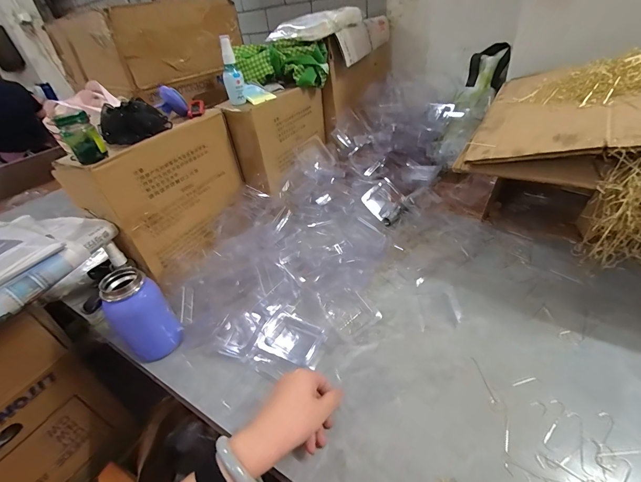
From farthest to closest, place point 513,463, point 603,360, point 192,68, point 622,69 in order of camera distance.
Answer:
point 192,68 > point 622,69 > point 603,360 > point 513,463

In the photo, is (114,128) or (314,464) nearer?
(314,464)

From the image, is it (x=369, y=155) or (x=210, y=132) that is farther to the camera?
(x=369, y=155)

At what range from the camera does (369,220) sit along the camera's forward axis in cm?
70.2

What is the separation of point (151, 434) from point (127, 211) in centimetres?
48.1

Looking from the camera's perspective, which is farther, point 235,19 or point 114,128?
point 235,19

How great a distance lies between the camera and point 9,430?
0.503 meters

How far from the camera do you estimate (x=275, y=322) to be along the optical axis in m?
0.500

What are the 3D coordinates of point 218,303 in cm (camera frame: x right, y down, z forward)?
(-17.3, 10.7, 53.2)

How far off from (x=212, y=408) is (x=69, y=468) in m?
0.429

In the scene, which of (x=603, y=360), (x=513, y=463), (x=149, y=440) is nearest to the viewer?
(x=513, y=463)

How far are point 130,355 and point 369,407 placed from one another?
361 millimetres

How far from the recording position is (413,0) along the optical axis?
90.7 centimetres

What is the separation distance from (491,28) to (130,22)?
0.886 meters

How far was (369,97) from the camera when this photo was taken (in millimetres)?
866

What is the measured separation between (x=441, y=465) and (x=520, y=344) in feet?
0.680

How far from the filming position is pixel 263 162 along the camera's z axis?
2.208 feet

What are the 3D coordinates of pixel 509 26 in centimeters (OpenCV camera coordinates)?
(47.8, -54.3, 79.0)

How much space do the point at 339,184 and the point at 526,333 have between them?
19.22 inches

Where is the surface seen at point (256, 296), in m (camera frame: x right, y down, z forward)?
(-0.108, 0.093, 0.525)

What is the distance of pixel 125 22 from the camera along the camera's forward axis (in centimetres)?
67.8

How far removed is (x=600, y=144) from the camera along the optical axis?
0.406m

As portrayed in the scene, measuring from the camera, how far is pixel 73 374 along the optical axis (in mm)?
565
